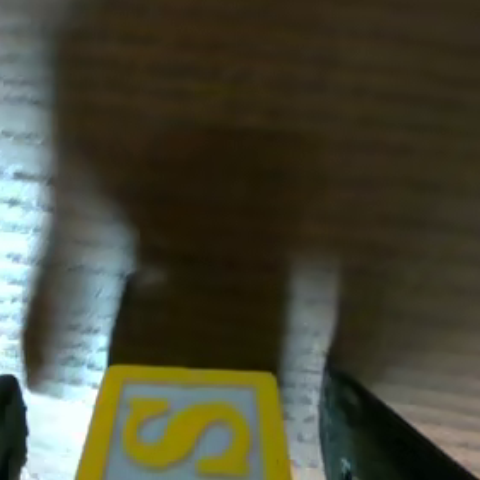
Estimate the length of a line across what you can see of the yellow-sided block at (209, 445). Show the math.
True span ≈ 2.9 cm
Edge pixels: (85, 439), (285, 450)
Apparent span = sqrt((285 - 85)^2 + (450 - 439)^2) = 200 px
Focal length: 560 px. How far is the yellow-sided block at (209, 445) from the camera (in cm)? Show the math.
Distance from the camera = focal length * true span / apparent span = 560 * 2.9 / 200 = 8.1 cm
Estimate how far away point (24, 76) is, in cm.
7.9
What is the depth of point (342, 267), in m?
0.087
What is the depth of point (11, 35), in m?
0.077
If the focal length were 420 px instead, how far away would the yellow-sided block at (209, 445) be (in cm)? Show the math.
Distance from the camera = focal length * true span / apparent span = 420 * 2.9 / 200 = 6.1 cm
